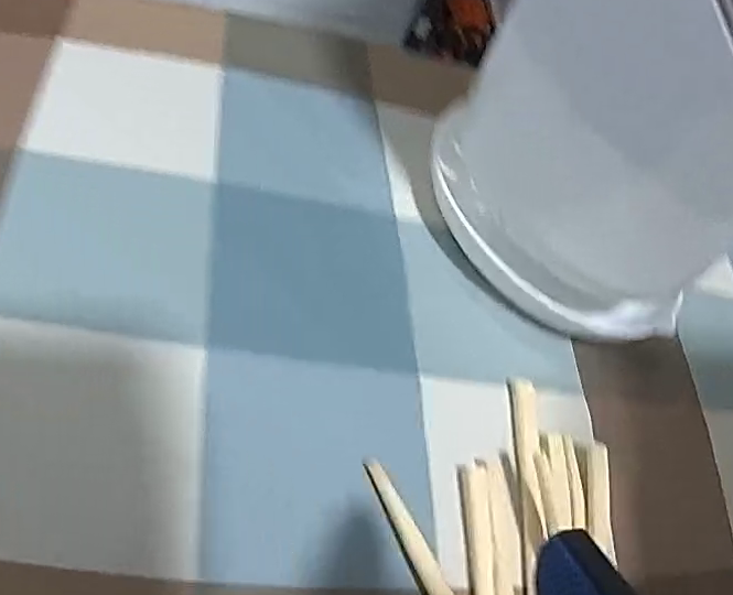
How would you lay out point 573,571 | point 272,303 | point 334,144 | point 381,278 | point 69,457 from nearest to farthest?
point 573,571 → point 69,457 → point 272,303 → point 381,278 → point 334,144

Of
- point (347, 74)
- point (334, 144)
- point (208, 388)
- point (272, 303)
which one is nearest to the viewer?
point (208, 388)

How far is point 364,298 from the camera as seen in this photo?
208mm

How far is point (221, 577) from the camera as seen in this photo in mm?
145

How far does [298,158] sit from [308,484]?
0.12 m

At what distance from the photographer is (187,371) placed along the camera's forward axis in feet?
0.56

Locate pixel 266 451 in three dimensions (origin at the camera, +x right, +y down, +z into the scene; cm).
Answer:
(-2.5, 3.9, 16.8)

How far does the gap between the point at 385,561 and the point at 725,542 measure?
0.452 ft

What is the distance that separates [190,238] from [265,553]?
0.09 meters

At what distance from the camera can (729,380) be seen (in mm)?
260

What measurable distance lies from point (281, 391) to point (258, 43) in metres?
0.16

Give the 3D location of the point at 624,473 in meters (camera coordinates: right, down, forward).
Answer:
(0.087, 0.056, 0.210)

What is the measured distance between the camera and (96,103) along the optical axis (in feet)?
0.70

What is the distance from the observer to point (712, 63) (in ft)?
0.47

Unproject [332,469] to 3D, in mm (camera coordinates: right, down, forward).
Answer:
(-8, 44, 172)

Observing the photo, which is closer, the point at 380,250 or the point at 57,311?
the point at 57,311

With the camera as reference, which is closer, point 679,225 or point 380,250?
point 679,225

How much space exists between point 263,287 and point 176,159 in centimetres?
5.5

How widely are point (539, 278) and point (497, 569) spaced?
9.3cm

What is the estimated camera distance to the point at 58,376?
15.6 centimetres

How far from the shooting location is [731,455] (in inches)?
9.28

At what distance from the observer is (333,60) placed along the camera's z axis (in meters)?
0.28

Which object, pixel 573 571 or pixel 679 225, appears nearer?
pixel 573 571
